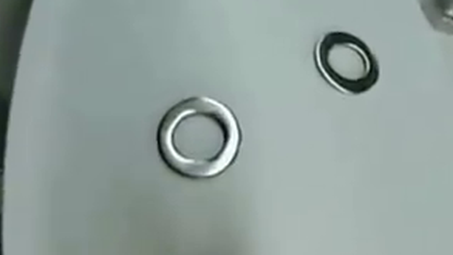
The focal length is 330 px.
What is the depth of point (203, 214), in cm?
12.9
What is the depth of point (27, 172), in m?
0.14
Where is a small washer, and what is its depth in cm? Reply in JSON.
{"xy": [200, 105], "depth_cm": 14.1}
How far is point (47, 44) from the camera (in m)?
0.15
